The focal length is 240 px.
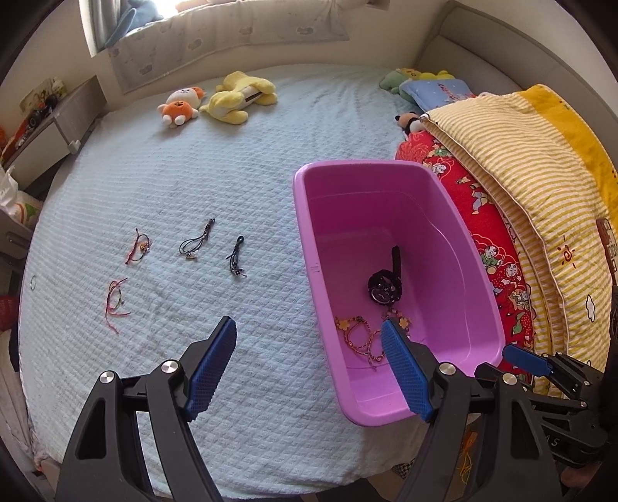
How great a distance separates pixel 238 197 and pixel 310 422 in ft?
1.622

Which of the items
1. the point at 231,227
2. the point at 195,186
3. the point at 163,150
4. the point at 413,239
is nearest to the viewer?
the point at 413,239

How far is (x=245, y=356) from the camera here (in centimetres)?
38.0

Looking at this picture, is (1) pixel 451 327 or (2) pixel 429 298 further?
(2) pixel 429 298

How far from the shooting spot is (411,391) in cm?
8.4

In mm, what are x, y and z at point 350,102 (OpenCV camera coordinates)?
(156, -597, 756)

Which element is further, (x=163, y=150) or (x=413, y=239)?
(x=163, y=150)

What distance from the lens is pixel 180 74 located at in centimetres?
74.7

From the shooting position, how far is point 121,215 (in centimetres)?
47.9

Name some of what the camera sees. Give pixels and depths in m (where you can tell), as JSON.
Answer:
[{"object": "bed", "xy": [239, 379], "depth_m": 0.365}, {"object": "dark cord", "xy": [236, 257]}, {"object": "red cord", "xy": [115, 302]}, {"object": "purple tub", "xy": [304, 239], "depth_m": 0.283}]

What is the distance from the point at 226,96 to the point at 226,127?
0.343ft

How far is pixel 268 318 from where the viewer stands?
0.418 meters

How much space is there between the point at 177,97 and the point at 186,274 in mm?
663

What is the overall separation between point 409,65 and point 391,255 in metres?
1.313

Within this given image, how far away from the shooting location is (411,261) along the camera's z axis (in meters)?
0.461

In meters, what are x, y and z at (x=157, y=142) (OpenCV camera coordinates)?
(-0.508, -0.389, 0.604)

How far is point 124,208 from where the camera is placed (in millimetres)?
488

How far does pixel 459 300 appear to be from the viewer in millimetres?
333
